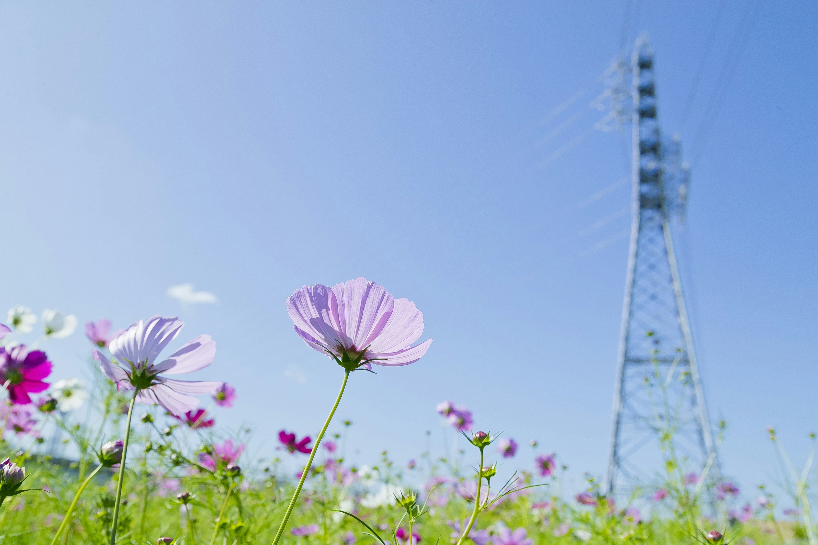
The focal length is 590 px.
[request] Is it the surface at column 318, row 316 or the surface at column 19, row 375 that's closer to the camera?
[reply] surface at column 318, row 316
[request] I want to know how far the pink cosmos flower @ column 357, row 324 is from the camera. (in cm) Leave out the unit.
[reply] 27.1
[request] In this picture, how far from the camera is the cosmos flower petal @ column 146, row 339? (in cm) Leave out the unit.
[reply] 29.5
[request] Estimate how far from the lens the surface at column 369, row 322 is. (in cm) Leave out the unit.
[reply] 27.2
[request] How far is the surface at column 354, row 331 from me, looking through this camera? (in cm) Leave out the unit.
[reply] 27.0
